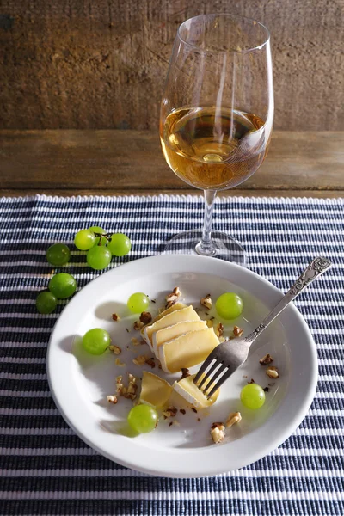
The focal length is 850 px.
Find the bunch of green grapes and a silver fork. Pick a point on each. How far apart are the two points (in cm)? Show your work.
Bunch of green grapes: pixel (94, 257), depth ≈ 72.5 cm
Silver fork: pixel (242, 346), depth ≈ 62.8 cm
Difference across the image ≈ 13.6 cm
Depth difference = 72.5 - 62.8 = 9.7 cm
Total distance = √(difference across the image² + depth difference²) = √(13.6² + 9.7²) = 16.7 cm
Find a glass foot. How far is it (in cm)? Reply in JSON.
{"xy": [217, 250], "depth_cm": 76.1}
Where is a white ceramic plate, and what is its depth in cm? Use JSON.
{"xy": [192, 435], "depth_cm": 58.8}
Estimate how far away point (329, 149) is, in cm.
92.7
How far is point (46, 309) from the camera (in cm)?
69.0
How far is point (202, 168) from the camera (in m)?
0.659
